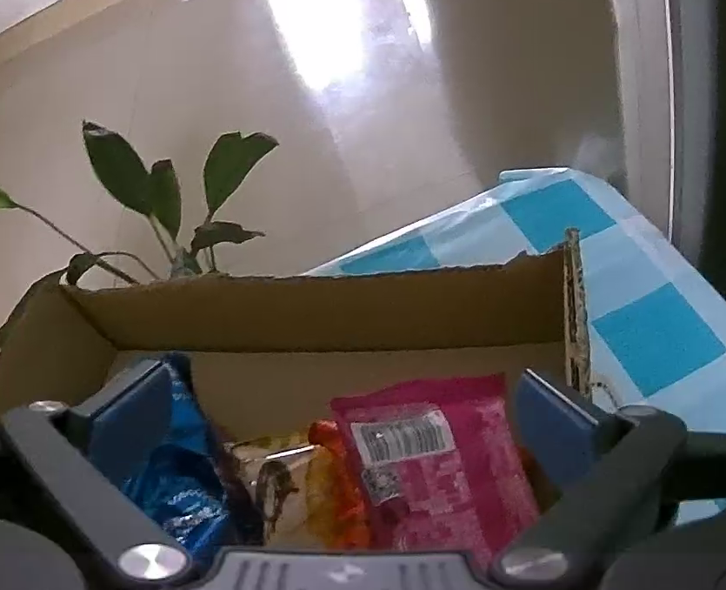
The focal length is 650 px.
Order the surface at [213, 157] and the surface at [653, 163] by distance to the camera: which is closest? Answer: surface at [653, 163]
is the surface at [543, 228] nearer to camera compared to the surface at [331, 150] Answer: yes
At what distance from the camera does the surface at [673, 76] appear in mm? Number only. Answer: 362
Is the surface at [283, 307] more than 700 mm from where the picture was taken? Answer: no
Could you estimate how far the surface at [633, 291] is from the camera in mm? Number only. Answer: 333
Distance from the surface at [633, 291] to the surface at [331, 150] in mm? Number only. Answer: 788
